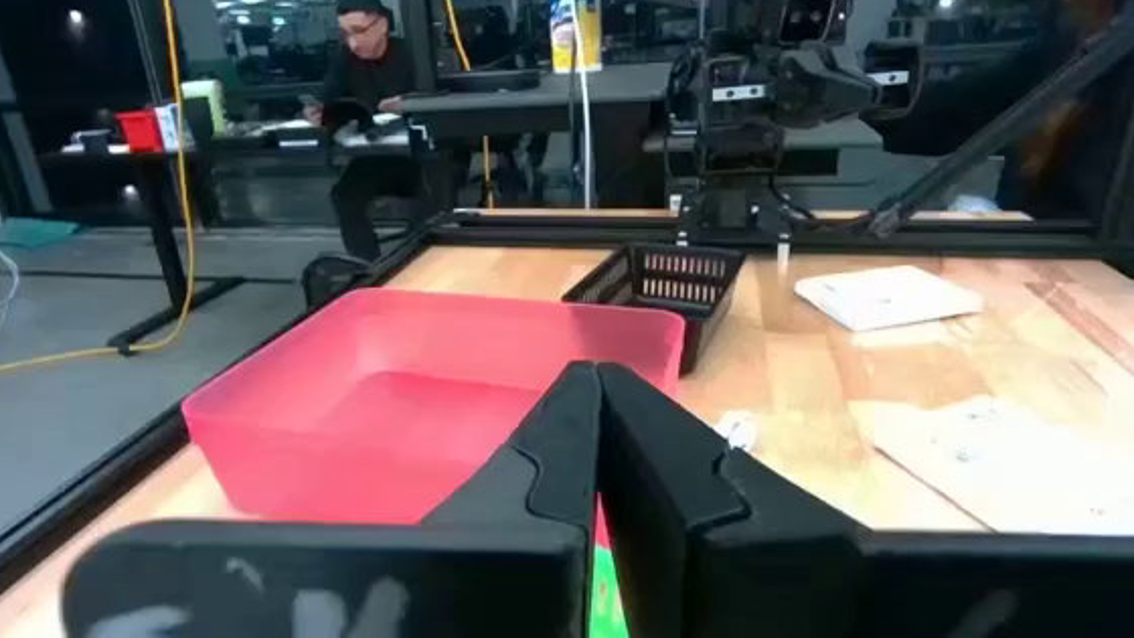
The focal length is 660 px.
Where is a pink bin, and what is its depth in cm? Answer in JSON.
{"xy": [353, 422], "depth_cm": 44.8}
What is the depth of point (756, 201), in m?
0.727
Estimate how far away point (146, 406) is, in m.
2.243
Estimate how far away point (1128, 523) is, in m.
0.319
